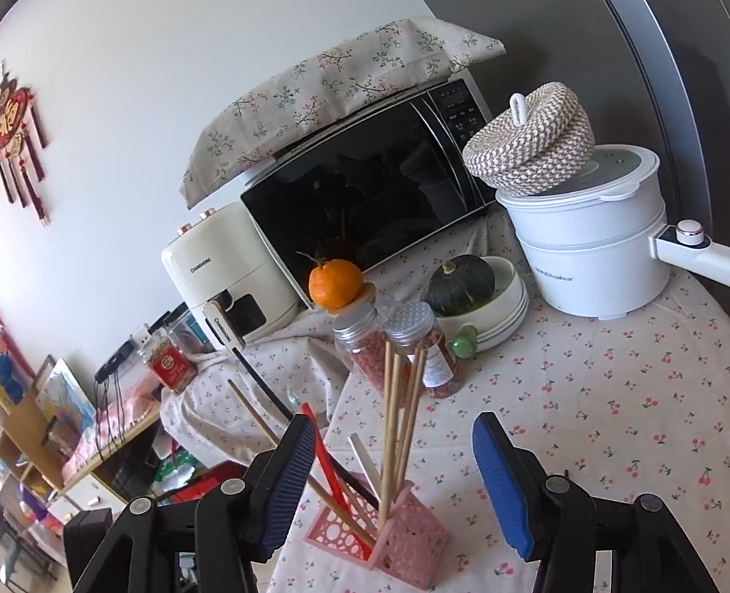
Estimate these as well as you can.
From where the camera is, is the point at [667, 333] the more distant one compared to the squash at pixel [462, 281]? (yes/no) No
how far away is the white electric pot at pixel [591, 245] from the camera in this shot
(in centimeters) 31 centimeters from the camera.
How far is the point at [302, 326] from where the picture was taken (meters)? 0.67 meters or so.
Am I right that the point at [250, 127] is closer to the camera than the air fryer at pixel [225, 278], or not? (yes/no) Yes
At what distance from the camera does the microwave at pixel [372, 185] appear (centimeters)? It's roughly 56 centimeters from the lens.
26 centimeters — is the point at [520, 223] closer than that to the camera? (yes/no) No
